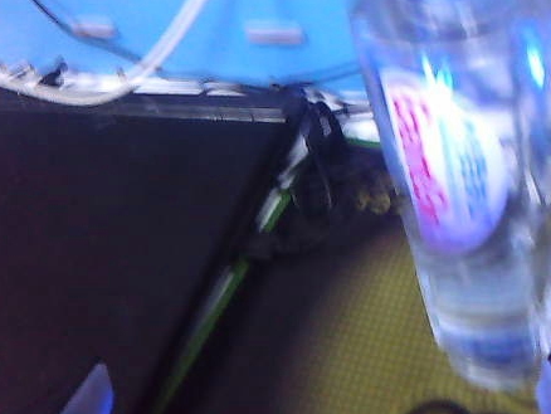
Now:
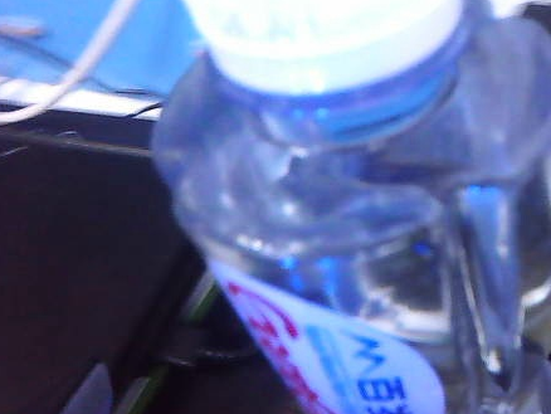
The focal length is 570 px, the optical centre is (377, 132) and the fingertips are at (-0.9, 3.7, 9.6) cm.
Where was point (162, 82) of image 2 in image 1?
[225, 67]
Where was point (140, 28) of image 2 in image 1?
[206, 20]
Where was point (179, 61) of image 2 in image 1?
[238, 47]
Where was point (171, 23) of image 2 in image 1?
[233, 14]
